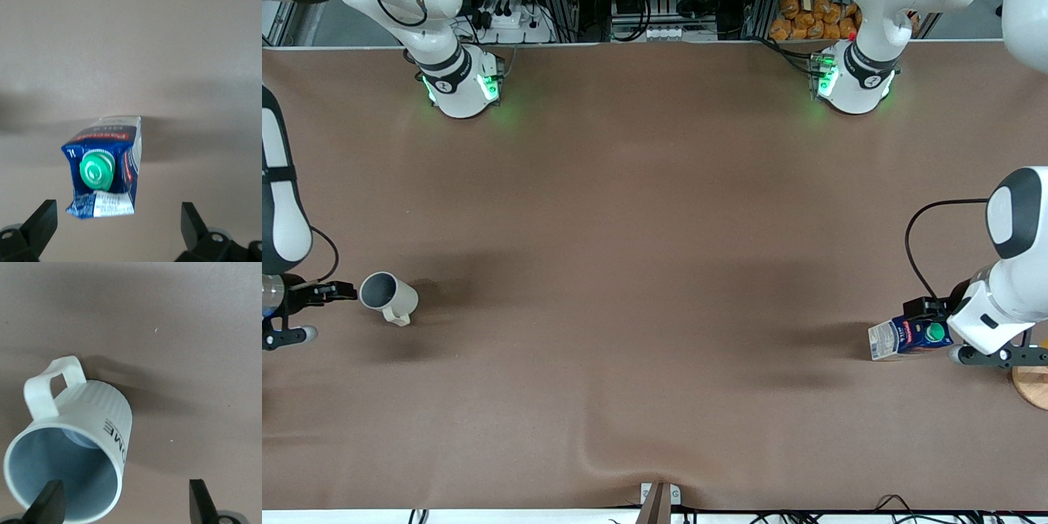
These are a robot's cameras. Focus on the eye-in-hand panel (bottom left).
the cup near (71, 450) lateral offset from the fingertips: left by 59 millimetres
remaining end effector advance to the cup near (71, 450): 116 millimetres
